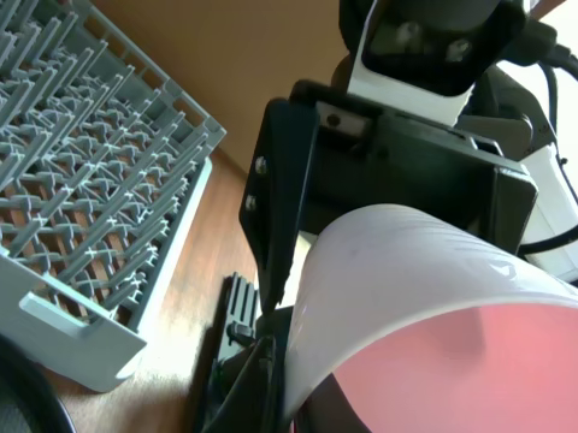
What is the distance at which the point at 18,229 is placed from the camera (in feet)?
1.372

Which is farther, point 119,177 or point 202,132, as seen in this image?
point 202,132

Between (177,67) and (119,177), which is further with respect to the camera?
(177,67)

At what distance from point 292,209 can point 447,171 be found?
7.9 cm

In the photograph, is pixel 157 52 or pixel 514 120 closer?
pixel 514 120

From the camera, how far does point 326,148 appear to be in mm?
181

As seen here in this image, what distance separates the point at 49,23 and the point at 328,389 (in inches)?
26.49

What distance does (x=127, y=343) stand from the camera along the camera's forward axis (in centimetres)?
36.0

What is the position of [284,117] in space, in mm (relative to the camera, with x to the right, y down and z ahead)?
(-2, -39, 153)

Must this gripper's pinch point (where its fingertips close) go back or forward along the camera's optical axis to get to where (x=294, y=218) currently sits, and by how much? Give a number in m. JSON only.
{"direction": "forward", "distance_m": 0.042}

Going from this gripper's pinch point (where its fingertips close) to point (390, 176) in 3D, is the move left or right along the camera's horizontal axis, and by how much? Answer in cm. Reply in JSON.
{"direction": "right", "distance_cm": 4.7}

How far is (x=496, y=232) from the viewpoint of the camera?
0.153 m

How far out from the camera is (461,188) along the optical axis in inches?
6.87

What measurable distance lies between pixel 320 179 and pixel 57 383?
0.357m

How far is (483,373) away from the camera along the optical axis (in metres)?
0.112

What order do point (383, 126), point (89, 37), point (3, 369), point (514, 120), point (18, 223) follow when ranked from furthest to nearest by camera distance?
point (89, 37) > point (18, 223) > point (3, 369) > point (514, 120) > point (383, 126)

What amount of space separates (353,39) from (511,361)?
0.585 ft

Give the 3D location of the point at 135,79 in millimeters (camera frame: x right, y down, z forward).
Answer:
(-265, -236, 675)

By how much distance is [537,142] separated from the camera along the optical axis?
26.7 centimetres

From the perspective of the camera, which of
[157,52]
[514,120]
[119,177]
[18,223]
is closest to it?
[514,120]

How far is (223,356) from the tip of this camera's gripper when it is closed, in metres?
0.464

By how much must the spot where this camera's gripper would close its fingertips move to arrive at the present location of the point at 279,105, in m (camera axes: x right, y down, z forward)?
(-0.003, -0.078, 0.061)

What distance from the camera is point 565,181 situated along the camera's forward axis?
300mm

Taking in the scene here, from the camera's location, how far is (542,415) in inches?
4.06

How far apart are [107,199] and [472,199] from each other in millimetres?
493

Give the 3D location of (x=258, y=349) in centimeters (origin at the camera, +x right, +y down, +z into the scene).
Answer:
(-0.7, 2.9, 8.4)

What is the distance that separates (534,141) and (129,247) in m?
0.463
